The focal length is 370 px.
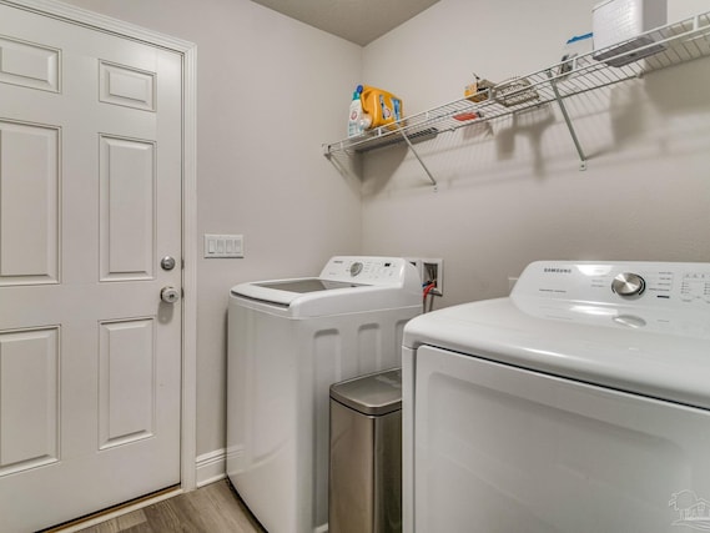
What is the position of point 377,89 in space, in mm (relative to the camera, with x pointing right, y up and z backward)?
(126, 1017, -2160)

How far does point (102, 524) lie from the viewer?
1467 millimetres

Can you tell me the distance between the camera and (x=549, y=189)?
1.51 meters

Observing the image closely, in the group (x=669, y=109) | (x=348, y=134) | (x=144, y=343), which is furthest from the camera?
(x=348, y=134)

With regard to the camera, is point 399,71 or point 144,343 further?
point 399,71

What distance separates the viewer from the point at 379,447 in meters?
1.13

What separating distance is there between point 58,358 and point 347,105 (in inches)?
76.6

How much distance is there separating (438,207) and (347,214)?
1.98 feet

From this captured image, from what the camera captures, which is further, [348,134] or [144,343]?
[348,134]

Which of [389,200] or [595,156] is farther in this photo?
[389,200]

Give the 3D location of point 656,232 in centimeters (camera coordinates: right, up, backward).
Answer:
(98, 11, -127)

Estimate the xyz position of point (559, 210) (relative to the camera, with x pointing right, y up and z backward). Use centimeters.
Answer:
(79, 22, -149)

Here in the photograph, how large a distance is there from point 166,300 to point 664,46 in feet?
6.42

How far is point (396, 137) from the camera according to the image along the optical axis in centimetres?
205

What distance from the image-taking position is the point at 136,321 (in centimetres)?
159

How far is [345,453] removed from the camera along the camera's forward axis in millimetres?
1197

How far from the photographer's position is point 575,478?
0.64m

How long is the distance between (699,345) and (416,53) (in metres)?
1.89

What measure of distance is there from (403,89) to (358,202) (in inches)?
27.1

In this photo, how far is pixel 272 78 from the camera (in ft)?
6.42

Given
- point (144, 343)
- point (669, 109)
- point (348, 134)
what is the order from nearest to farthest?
point (669, 109) < point (144, 343) < point (348, 134)

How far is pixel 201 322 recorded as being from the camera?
1.74m

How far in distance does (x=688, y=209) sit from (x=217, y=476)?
84.9 inches
